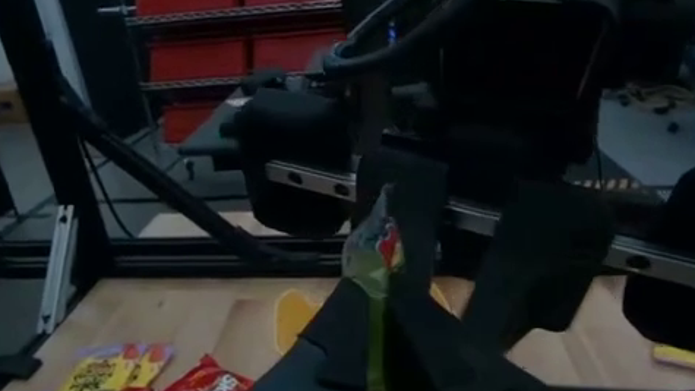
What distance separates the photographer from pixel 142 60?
2.63m

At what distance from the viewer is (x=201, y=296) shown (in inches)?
21.92

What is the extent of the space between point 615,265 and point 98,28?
3637mm

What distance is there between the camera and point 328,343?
71mm

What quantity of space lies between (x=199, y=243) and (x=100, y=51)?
3.15 m

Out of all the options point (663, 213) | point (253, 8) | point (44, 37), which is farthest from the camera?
point (253, 8)

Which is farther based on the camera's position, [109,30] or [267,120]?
[109,30]

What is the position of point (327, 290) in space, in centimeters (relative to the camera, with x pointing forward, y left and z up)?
(55.7, 2.5, -11.2)

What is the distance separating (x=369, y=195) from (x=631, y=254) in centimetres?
8.2

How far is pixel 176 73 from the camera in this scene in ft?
8.29

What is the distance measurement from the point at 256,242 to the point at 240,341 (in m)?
0.14

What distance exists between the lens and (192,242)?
634 mm

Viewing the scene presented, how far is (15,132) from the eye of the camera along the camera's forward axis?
4065 mm

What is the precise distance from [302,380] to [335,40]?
2471mm

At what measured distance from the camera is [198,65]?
2.51m

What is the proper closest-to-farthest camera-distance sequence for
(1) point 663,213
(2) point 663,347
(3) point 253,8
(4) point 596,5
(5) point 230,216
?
(4) point 596,5, (1) point 663,213, (2) point 663,347, (5) point 230,216, (3) point 253,8

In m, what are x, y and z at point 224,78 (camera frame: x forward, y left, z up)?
(2.510, 0.656, 0.620)

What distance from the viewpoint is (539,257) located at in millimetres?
137

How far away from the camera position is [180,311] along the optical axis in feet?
1.75

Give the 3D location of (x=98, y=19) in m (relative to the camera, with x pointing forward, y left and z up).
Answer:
(3.098, 1.666, 1.174)

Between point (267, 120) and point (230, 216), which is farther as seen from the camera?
point (230, 216)

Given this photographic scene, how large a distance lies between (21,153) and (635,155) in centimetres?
436.7

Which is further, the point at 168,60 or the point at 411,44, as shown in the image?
the point at 168,60
